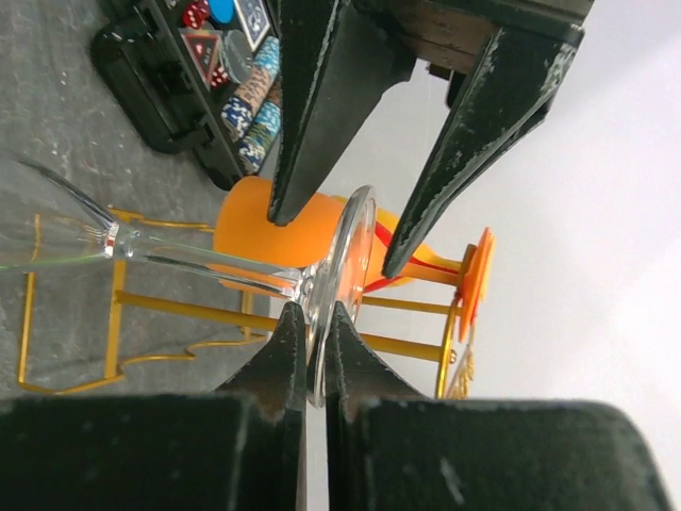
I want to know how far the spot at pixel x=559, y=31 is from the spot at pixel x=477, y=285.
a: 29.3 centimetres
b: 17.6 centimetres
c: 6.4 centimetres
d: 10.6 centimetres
b
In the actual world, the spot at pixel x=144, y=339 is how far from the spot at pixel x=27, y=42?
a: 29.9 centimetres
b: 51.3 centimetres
a
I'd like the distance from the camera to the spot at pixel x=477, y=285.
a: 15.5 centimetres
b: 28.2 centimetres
b
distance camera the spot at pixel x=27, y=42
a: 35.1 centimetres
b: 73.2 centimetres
a
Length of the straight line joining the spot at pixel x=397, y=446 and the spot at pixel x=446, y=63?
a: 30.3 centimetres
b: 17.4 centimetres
b
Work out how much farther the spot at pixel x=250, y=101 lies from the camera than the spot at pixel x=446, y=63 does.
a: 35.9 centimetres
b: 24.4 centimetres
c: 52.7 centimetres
a
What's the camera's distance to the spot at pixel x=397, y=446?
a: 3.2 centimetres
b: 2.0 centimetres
a
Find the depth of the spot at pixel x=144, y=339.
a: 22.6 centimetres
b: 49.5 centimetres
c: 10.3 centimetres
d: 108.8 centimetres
b
